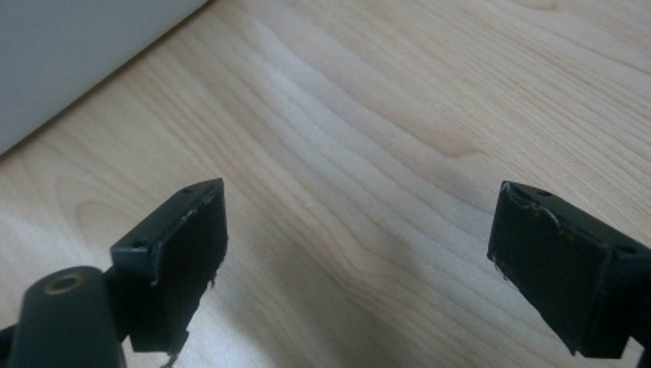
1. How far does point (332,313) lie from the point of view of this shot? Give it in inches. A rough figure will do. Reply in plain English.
Depth: 5 inches.
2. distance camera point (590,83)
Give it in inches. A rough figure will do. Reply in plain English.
Maybe 6 inches.
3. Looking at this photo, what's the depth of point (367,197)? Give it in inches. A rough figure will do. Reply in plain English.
Estimated at 5 inches.
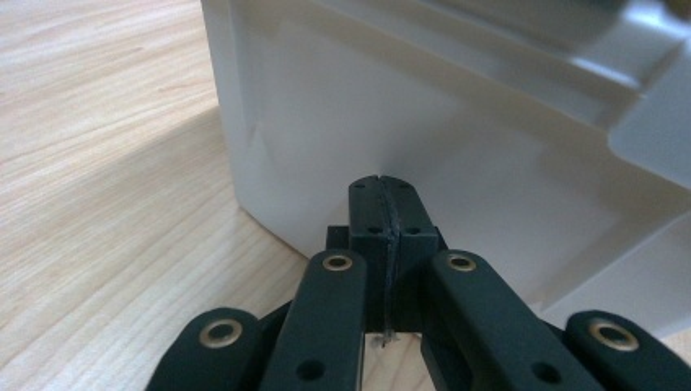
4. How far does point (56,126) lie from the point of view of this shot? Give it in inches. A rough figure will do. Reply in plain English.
Depth: 8 inches.
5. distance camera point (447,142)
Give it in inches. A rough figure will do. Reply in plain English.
Maybe 3 inches.
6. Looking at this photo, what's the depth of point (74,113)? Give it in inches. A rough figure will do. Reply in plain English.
Estimated at 8 inches.
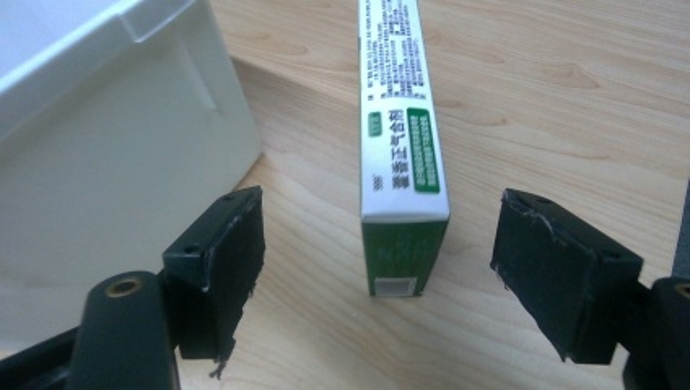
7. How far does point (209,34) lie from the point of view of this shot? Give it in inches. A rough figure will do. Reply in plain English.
Depth: 6 inches.
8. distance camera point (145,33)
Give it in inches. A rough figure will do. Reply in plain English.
Maybe 5 inches.
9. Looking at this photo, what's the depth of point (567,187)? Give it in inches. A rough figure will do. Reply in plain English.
Estimated at 8 inches.
